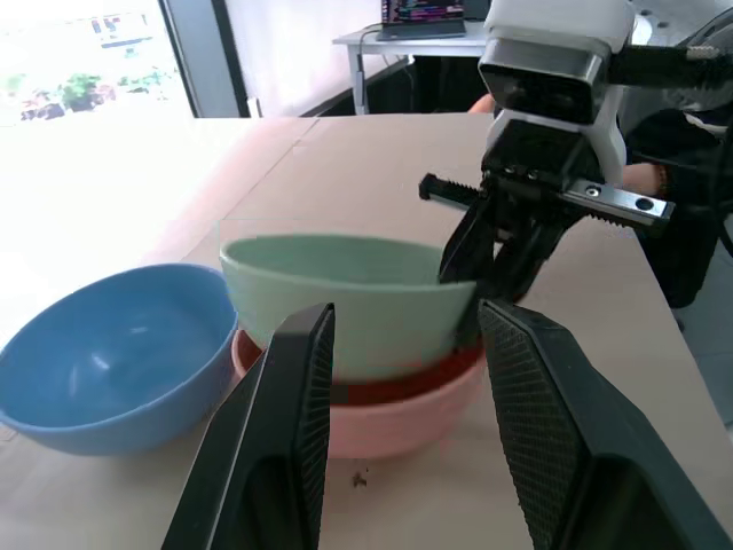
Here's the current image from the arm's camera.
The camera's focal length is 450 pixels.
Query: What's the spatial distance between the spot at pixel 438,327 and the spot at pixel 292,140 in centimetres? Just the number.
Result: 52.2
Query: So how much further back is the spot at pixel 124,348 than the salmon-pink plastic bowl located at 396,415, then in centimetres? Just the number.
Result: 13.0
